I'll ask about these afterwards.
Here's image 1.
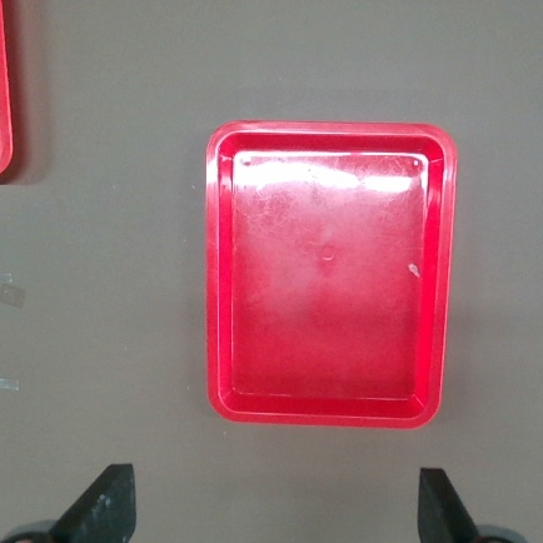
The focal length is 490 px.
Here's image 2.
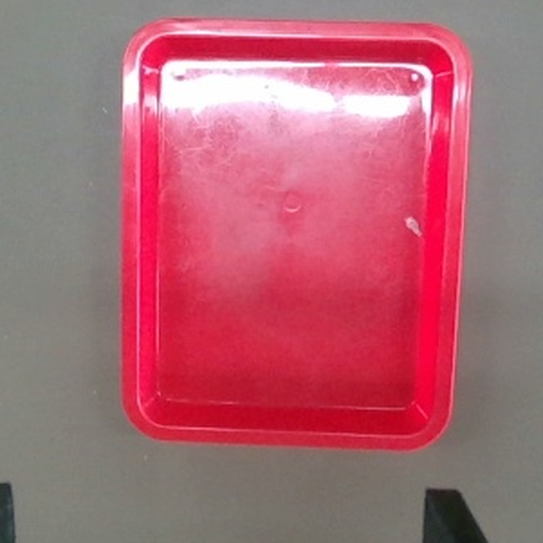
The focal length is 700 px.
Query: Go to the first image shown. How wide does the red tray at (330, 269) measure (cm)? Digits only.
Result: 26.5
